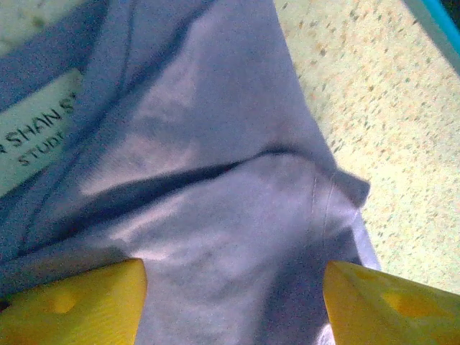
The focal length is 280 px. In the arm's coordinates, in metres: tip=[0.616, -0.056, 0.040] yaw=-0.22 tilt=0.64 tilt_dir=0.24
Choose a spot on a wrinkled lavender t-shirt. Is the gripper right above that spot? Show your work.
Wrinkled lavender t-shirt: pixel (216, 216)
Going straight down, the gripper lands at: (200, 246)
Gap right in the image ≈ 0.008 m
Gap up in the image ≈ 0.011 m
Image right, in the arm's axes = (cos(yaw), sin(yaw)) = (cos(-0.22), sin(-0.22)) = (0.976, -0.218)
Image up, in the arm's axes = (-sin(yaw), cos(yaw)) = (0.218, 0.976)
Move = gap right × image right + gap up × image up = 0.008 × (0.976, -0.218) + 0.011 × (0.218, 0.976) = (0.010, 0.009) m
New position = tip + move = (0.616, -0.056) + (0.010, 0.009) = (0.626, -0.047) m
Distance to move = √(0.010² + 0.009²) = 0.013 m
Lined up (within 0.02 m)? 0.013 < 0.02, so yes
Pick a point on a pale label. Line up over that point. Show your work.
Pale label: pixel (36, 137)
Going straight down, the gripper lands at: (200, 246)
Gap right in the image ≈ -0.050 m
Gap up in the image ≈ 0.046 m
Image right, in the arm's axes = (cos(yaw), sin(yaw)) = (cos(-0.22), sin(-0.22)) = (0.976, -0.218)
Image up, in the arm's axes = (-sin(yaw), cos(yaw)) = (0.218, 0.976)
Move = gap right × image right + gap up × image up = -0.050 × (0.976, -0.218) + 0.046 × (0.218, 0.976) = (-0.039, 0.056) m
New position = tip + move = (0.616, -0.056) + (-0.039, 0.056) = (0.577, 0.000) m
Distance to move = √((-0.039)² + 0.056²) = 0.068 m
Already lined up (within 0.02 m)? 0.068 ≥ 0.02, so no
